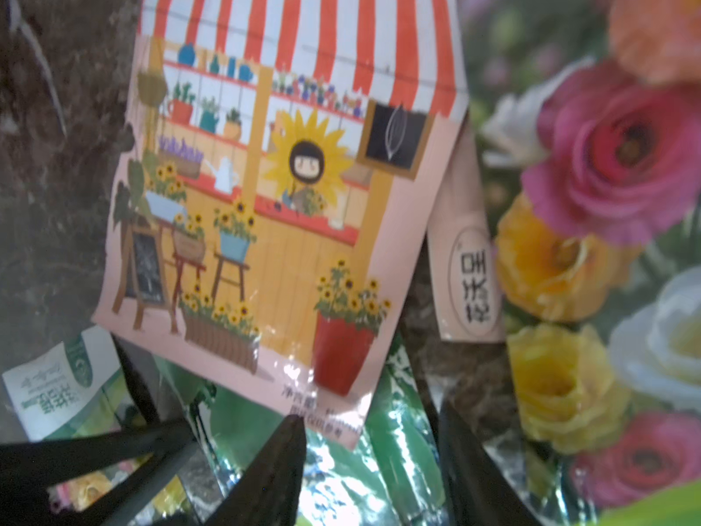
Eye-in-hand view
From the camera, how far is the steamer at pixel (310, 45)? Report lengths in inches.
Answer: I can't spot any steamer.
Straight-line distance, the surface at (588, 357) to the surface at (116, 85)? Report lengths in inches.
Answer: Close to 7 inches.
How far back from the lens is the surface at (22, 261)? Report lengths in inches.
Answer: Depth: 6 inches.
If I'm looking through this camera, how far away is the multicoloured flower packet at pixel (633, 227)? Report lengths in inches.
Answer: Maybe 2 inches.
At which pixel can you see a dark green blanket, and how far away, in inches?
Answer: This image doesn't seem to have a dark green blanket in it.
